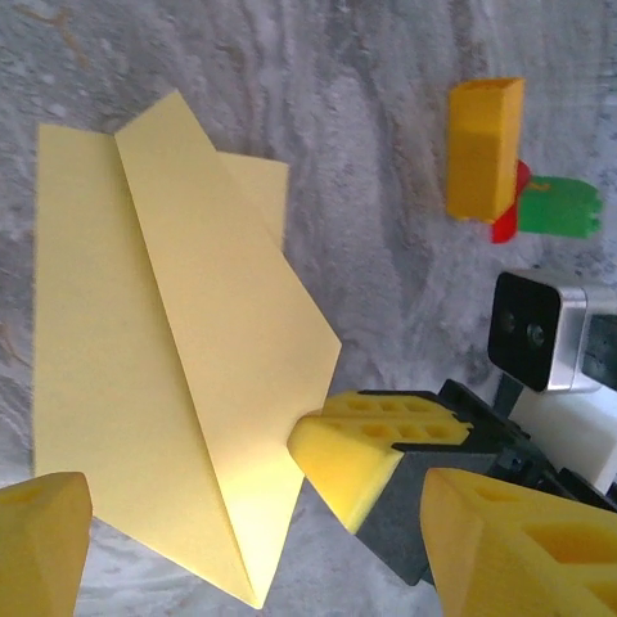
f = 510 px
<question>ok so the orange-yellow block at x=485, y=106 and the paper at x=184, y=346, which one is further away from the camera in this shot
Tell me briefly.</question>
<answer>The orange-yellow block is further away.</answer>
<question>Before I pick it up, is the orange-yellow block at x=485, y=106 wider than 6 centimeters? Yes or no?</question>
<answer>no</answer>
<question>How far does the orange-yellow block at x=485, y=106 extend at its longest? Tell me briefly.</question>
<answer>Around 8.0 centimeters, longest side.</answer>
